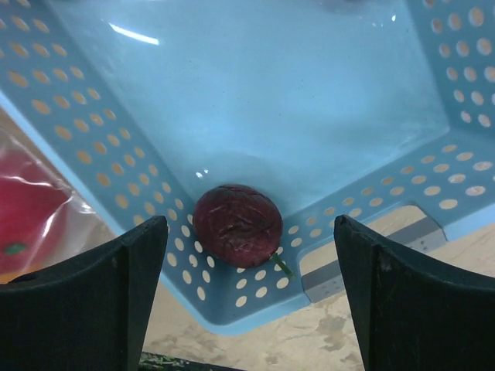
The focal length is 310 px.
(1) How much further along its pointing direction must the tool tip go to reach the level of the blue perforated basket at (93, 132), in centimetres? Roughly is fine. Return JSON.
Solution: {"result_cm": 5}
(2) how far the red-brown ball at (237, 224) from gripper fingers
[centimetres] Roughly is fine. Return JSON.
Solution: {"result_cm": 3}
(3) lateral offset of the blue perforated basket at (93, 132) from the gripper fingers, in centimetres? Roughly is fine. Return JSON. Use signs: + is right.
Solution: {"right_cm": -9}
